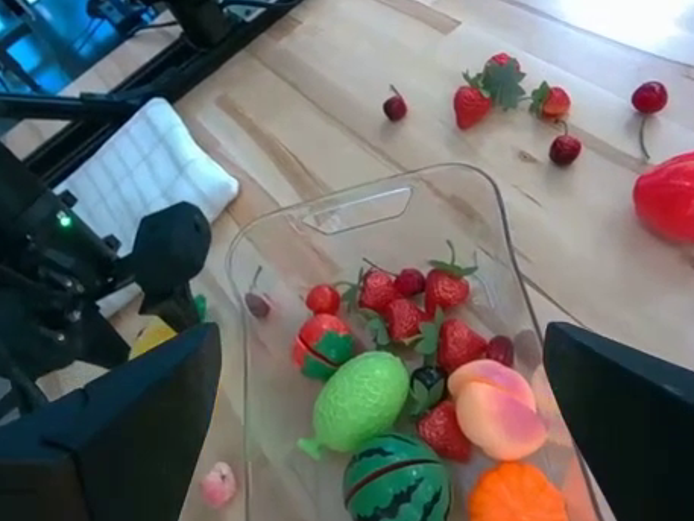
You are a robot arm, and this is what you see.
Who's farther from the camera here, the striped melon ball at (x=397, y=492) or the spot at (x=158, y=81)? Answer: the spot at (x=158, y=81)
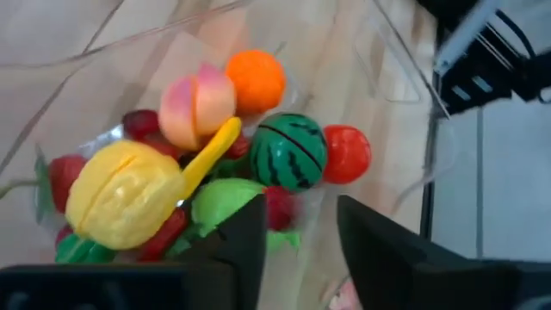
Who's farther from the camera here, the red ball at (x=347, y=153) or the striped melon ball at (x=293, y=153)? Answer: the red ball
